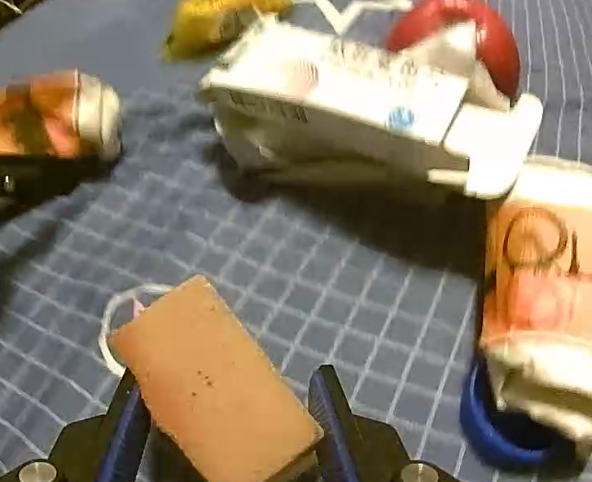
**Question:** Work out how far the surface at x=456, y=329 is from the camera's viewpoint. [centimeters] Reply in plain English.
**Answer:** From the viewpoint of this photo, the surface at x=456, y=329 is 17.6 centimeters away.

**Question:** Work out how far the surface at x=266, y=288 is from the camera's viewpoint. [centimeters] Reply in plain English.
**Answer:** From the viewpoint of this photo, the surface at x=266, y=288 is 19.4 centimeters away.

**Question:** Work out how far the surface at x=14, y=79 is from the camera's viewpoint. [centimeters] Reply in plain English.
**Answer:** From the viewpoint of this photo, the surface at x=14, y=79 is 34.7 centimeters away.

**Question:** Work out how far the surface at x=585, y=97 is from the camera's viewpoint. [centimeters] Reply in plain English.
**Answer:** From the viewpoint of this photo, the surface at x=585, y=97 is 29.6 centimeters away.

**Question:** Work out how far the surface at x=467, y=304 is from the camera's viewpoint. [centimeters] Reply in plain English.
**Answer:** From the viewpoint of this photo, the surface at x=467, y=304 is 18.4 centimeters away.

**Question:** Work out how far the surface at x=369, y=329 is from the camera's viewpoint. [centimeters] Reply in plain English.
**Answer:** From the viewpoint of this photo, the surface at x=369, y=329 is 18.0 centimeters away.

